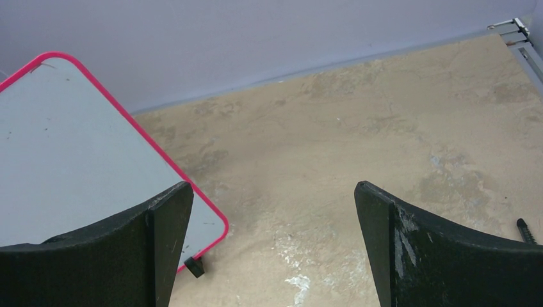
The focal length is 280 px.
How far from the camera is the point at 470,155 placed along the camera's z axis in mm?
377

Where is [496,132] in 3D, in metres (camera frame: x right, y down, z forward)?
(0.306, -0.034, 0.383)

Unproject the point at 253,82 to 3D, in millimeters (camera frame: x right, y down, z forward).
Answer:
(-55, -179, 664)

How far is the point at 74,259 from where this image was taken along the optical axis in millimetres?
64

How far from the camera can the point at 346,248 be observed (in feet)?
1.190

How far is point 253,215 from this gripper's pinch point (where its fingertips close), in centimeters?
30.2

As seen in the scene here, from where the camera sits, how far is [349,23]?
0.544 meters

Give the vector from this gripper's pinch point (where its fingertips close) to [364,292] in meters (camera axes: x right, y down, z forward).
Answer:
(0.105, 0.134, 0.178)

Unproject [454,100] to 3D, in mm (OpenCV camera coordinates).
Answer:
(282, -91, 436)

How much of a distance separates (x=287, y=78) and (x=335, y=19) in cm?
15.4

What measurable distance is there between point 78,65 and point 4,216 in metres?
0.199

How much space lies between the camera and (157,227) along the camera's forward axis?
10.8cm

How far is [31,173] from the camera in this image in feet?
1.047

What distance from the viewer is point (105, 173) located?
34.3cm

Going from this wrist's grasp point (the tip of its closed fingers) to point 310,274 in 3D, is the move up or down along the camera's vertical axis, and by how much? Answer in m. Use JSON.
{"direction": "down", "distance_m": 0.126}

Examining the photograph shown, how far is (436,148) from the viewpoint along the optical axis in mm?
401

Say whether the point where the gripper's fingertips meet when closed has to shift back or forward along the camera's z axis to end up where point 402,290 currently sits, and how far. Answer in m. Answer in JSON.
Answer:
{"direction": "back", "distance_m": 0.051}

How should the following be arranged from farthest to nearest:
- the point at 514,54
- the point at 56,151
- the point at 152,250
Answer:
the point at 514,54 > the point at 56,151 > the point at 152,250

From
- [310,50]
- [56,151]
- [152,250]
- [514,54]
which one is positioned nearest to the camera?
[152,250]

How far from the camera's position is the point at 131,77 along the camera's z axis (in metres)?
0.701

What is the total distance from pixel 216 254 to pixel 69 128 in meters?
0.257

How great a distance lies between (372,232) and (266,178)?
1.158 ft

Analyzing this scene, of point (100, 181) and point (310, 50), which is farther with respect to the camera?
point (310, 50)

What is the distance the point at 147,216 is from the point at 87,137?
28.6 cm

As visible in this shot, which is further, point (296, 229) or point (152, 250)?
point (296, 229)

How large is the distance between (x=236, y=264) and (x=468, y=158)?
14.02 inches

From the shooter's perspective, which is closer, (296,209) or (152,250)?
(152,250)
